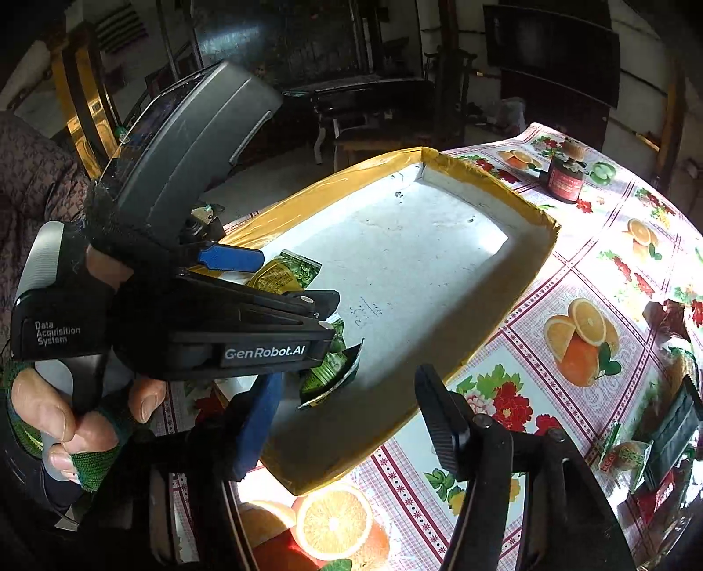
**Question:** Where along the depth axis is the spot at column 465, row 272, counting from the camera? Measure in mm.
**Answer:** 211 mm

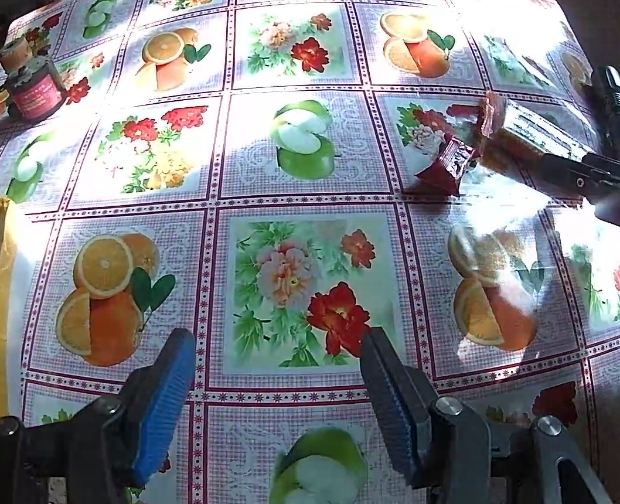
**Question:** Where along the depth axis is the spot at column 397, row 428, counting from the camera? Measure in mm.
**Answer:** 80 mm

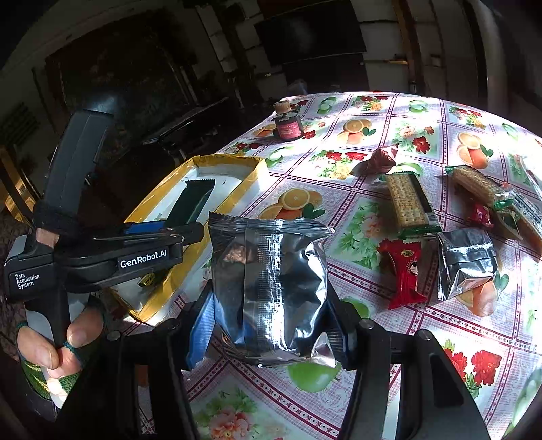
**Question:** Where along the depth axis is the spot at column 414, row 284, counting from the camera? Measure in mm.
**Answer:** 135 mm

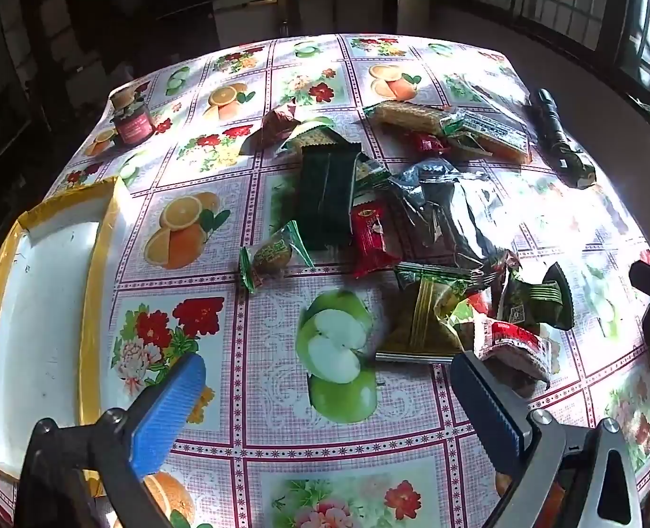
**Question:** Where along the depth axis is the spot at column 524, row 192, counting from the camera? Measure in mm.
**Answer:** 253 mm

